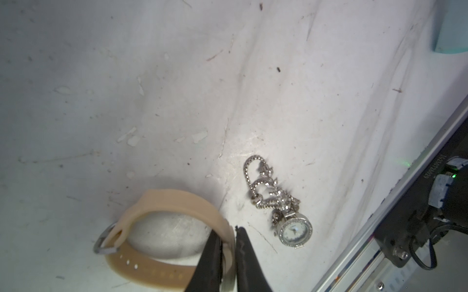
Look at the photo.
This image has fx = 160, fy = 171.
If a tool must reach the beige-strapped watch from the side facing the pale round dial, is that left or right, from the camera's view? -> right
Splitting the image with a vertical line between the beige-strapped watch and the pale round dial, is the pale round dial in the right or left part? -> right
